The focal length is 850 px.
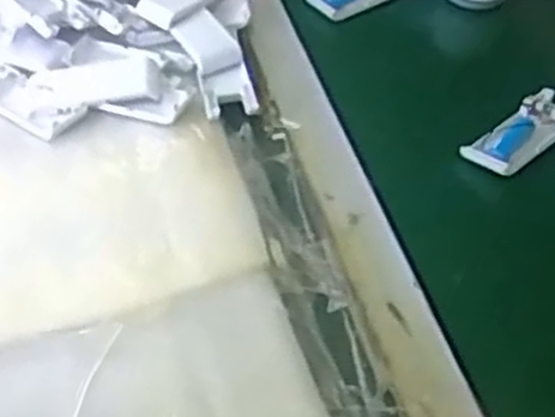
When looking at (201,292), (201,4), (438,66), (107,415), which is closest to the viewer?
(107,415)

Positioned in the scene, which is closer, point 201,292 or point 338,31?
point 201,292

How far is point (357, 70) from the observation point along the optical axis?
0.81m

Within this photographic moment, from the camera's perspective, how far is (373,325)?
0.53 meters

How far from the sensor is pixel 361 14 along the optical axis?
0.78 m

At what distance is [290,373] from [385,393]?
0.06 meters

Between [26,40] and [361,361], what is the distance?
1.243ft

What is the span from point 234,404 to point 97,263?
13.4cm

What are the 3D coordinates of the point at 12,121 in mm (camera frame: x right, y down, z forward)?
(-201, -66, 633)

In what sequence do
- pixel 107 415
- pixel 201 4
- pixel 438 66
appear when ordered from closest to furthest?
pixel 107 415 → pixel 201 4 → pixel 438 66

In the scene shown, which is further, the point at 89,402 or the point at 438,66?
the point at 438,66

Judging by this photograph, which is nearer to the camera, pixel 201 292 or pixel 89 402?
pixel 89 402

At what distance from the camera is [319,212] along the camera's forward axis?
0.60 meters

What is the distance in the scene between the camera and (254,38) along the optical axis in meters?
0.73

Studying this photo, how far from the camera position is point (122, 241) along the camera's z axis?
55.4 cm

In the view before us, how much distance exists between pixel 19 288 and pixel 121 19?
0.862 feet

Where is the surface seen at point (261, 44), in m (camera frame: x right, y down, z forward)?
(-0.014, -0.141, 0.732)

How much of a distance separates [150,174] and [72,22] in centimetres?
17.7

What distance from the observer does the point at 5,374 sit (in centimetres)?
48.8

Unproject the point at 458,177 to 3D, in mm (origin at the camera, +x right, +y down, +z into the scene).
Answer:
(136, -23, 653)

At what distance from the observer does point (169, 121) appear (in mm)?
630

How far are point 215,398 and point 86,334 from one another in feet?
0.28

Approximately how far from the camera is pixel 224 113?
26.06 inches
